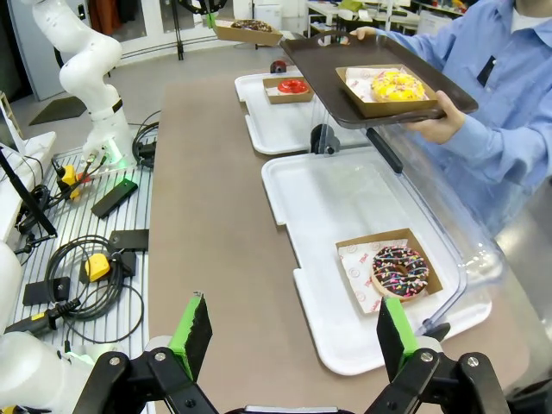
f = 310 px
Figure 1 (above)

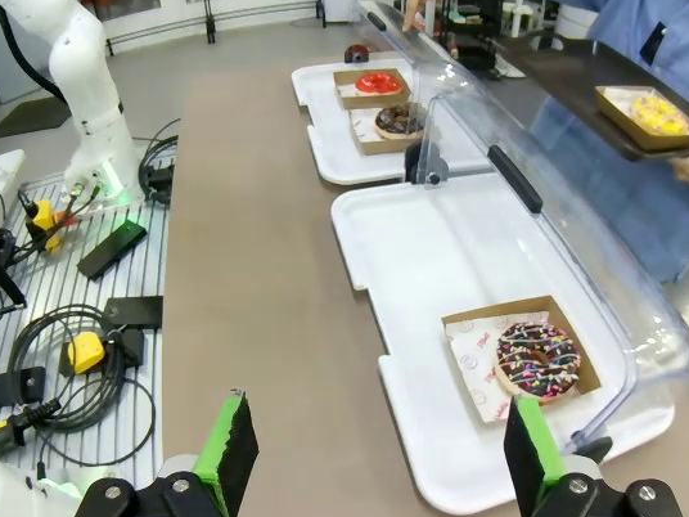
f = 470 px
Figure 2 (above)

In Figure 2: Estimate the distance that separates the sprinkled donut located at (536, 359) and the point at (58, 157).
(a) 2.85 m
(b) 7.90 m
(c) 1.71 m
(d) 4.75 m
a
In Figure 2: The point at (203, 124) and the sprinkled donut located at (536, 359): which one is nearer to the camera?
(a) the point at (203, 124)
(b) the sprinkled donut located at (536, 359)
b
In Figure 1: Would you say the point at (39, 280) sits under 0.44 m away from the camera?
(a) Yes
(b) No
b
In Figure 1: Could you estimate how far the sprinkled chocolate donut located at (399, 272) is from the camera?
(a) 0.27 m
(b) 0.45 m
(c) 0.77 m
b
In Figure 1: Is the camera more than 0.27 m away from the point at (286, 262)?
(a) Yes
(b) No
a
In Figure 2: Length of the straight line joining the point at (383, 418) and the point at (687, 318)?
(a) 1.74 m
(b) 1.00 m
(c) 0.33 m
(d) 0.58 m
a
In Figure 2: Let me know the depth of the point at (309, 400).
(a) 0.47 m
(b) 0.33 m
a
